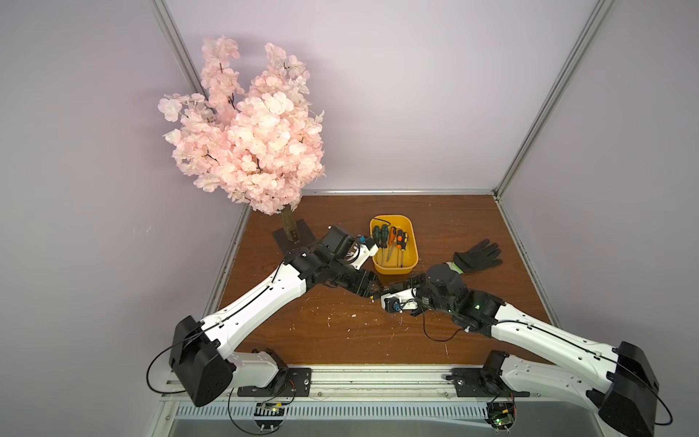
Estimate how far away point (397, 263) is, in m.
0.991
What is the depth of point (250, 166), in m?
0.620
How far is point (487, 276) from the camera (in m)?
0.968
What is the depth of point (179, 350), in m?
0.420
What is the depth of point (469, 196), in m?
1.242
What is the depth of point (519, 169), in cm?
111.4
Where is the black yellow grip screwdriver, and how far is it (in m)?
(405, 235), 1.041 m
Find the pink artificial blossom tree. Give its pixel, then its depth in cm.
(258, 145), 59.1 cm
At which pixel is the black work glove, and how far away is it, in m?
(484, 255), 1.002 m
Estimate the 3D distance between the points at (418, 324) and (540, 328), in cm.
42.3
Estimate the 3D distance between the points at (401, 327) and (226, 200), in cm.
65.4
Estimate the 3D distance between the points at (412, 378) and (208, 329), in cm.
59.8
